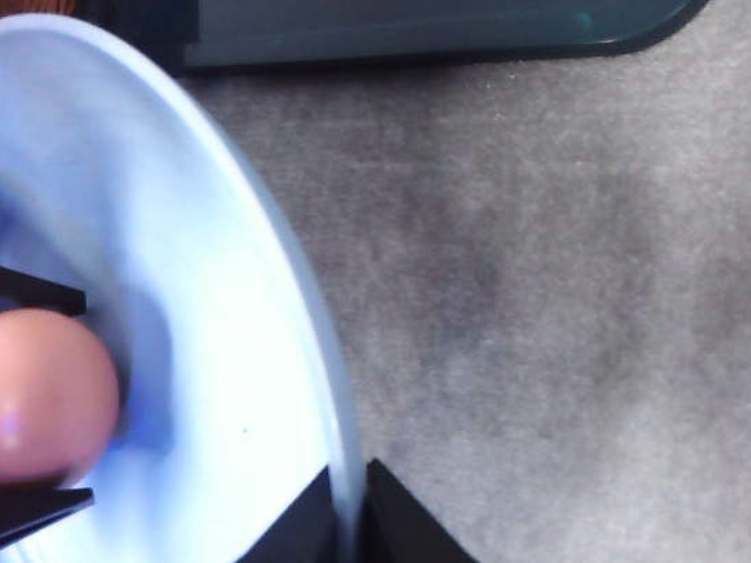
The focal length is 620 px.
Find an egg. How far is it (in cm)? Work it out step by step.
Pixel: (24, 392)
Edge pixels: (9, 312), (32, 487)
Span in pixels = √((32 - 9)² + (487 - 312)²) = 177 px
True span ≈ 4.5 cm
Distance from the camera = focal length · true span / span in pixels = 620 · 4.5 / 177 = 15.8 cm
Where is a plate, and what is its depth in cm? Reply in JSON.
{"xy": [59, 162], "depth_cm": 16.6}
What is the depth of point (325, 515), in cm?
9.7
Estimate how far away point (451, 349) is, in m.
0.193
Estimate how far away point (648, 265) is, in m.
0.163
